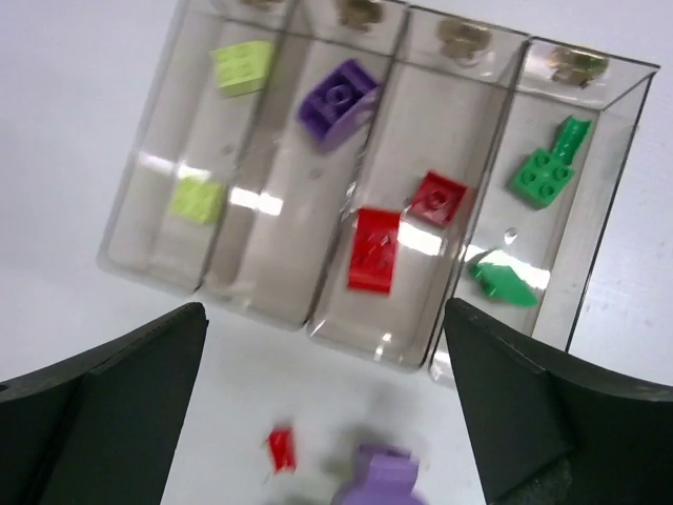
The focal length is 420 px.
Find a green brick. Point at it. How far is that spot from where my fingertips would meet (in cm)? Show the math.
Where the fingertips would meet: pixel (324, 309), depth ≈ 14.9 cm
Green brick: pixel (543, 178), depth ≈ 30.0 cm
Ahead = object depth - fingertip depth = 30.0 - 14.9 = 15.1 cm
Right of the fingertips ≈ 15.4 cm
Down from the fingertips ≈ -7.5 cm
Total distance = √(ahead² + right² + down²) = √(15.1² + 15.4² + (-7.5)²) = 22.8 cm
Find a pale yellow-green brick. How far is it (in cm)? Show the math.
Pixel: (197, 200)
Edges: (191, 219), (204, 181)
Apparent span = √((204 - 191)² + (219 - 181)²) = 40 px
Physical span ≈ 3.1 cm
Distance from the camera = focal length · physical span / apparent span = 420 · 3.1 / 40 = 32.5 cm
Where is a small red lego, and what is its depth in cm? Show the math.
Pixel: (437, 199)
Edges: (429, 219), (447, 177)
Apparent span = √((447 - 429)² + (219 - 177)²) = 46 px
Physical span ≈ 3.3 cm
Distance from the camera = focal length · physical span / apparent span = 420 · 3.3 / 46 = 30.1 cm
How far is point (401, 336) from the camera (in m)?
0.324
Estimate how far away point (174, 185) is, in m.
0.351
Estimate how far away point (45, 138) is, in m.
0.366
